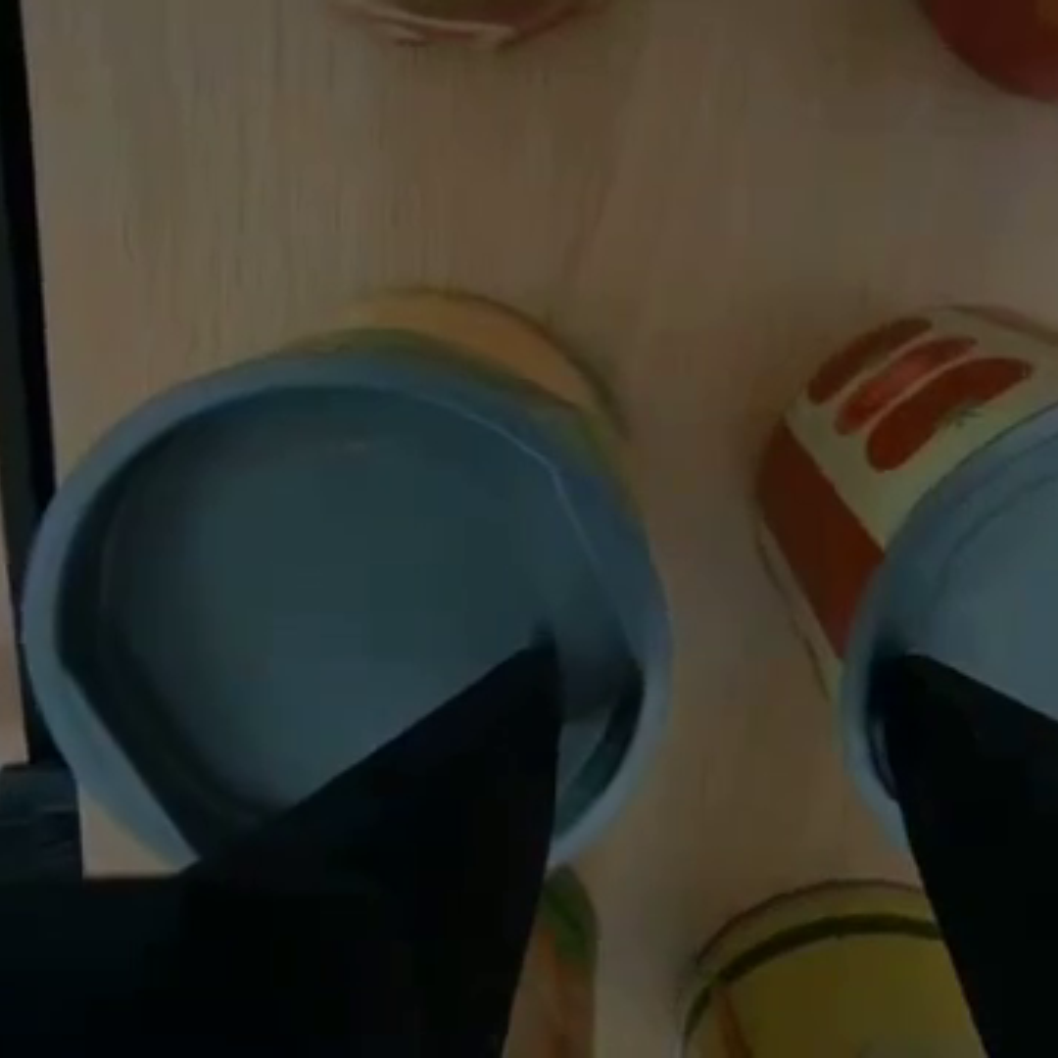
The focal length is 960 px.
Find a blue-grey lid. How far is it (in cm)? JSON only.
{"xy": [345, 524], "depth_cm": 9.3}
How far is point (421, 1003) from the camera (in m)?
0.059
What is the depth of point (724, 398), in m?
0.148
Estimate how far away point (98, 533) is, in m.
0.091
